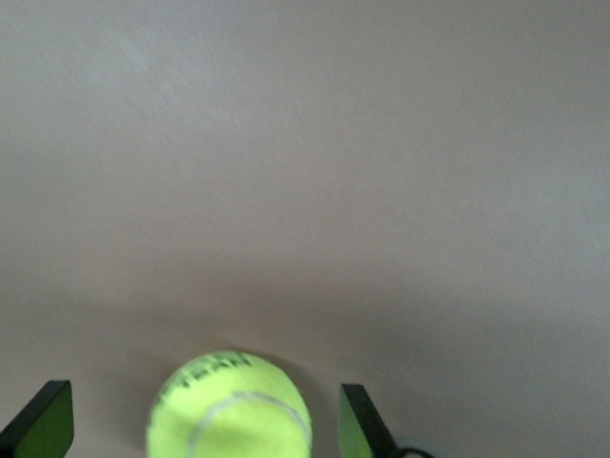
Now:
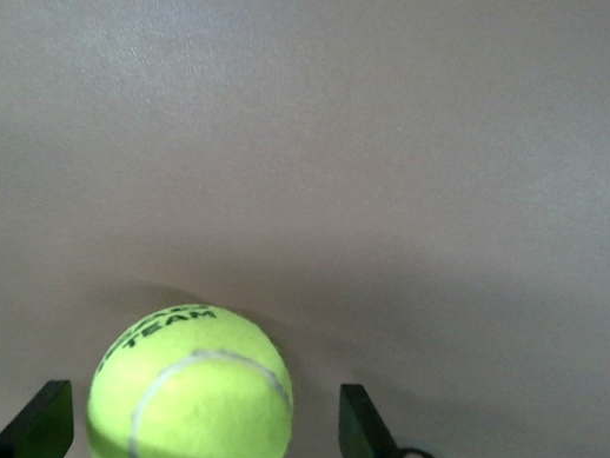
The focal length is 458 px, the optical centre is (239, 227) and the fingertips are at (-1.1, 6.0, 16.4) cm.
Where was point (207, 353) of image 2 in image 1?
[244, 395]
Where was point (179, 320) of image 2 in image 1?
[223, 368]
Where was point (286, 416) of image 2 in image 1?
[305, 445]
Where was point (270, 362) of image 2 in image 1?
[292, 401]
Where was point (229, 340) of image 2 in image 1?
[260, 384]
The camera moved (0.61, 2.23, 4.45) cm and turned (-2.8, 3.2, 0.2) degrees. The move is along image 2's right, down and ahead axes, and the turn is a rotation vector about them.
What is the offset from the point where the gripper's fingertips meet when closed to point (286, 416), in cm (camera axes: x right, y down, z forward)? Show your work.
Same point in image 1: (305, 445)
Lens distortion: small
Without the rotation = (305, 445) rotated by (2.8, -3.2, -0.2) degrees = (279, 417)
Parallax in x = 279 - 286 = -7 px, too small to triangulate
Depth: about 14.8 cm
Right of the camera = (x - centre x) * depth / focal length = (286 - 239) * 14.8 / 458 = 1.5 cm
Down from the camera = (y - centre y) * depth / focal length = (416 - 227) * 14.8 / 458 = 6.1 cm
From the fingertips = (right, down, depth) - fingertips = (1.5, 6.1, 14.8) - (-1.1, 6.0, 16.4) = (2.6, 0.1, -1.6) cm
If I closed now, would that point be between the fingertips? maybe
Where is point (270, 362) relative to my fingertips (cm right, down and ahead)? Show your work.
Same point in image 1: (292, 401)
Lens distortion: too large to triangulate
Depth: about 14.8 cm
Right of the camera = (x - centre x) * depth / focal length = (270 - 239) * 14.8 / 458 = 1.0 cm
Down from the camera = (y - centre y) * depth / focal length = (362 - 227) * 14.8 / 458 = 4.4 cm
From the fingertips = (right, down, depth) - fingertips = (1.0, 4.4, 14.8) - (-1.1, 6.0, 16.4) = (2.1, -1.6, -1.6) cm
If I closed now, would that point be between the fingertips? maybe
